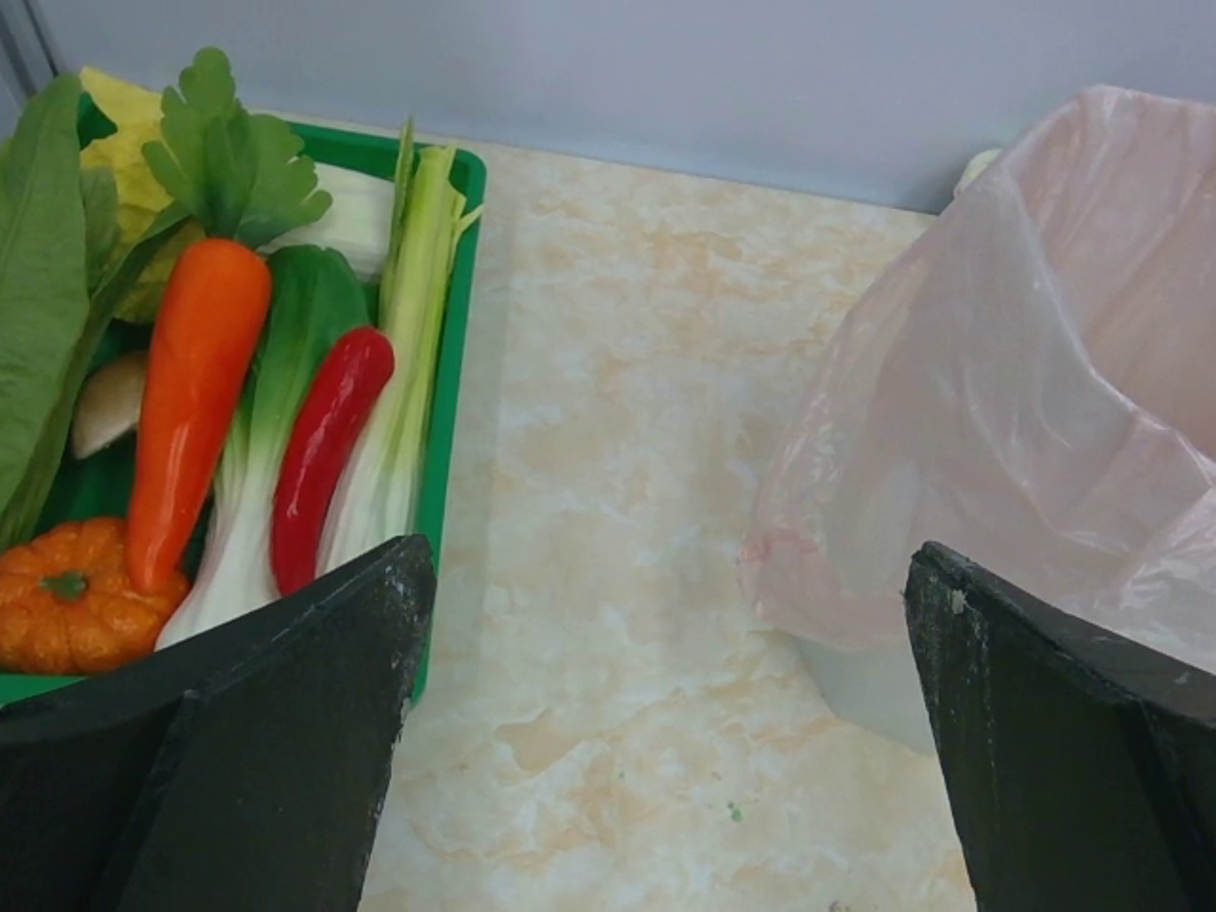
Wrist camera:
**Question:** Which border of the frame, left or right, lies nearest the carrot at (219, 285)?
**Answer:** Left.

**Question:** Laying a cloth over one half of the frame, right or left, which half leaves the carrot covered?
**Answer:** Left.

